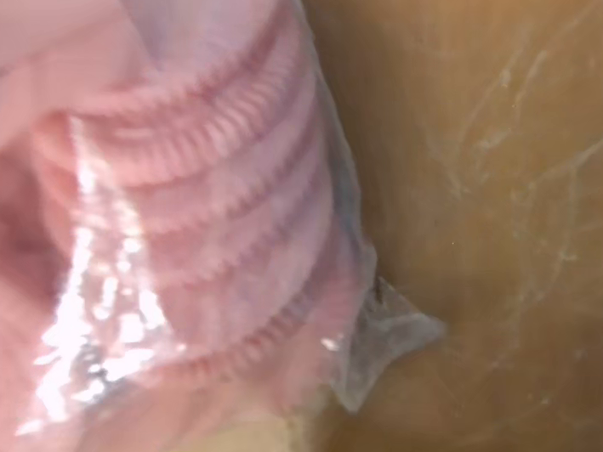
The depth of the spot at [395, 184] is 10.4 cm.
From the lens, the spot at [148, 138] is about 8.0 cm away.
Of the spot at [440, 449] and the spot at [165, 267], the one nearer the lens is the spot at [165, 267].
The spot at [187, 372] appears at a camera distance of 8.7 cm.
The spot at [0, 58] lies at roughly 7.8 cm from the camera.
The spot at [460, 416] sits 10.2 cm from the camera.
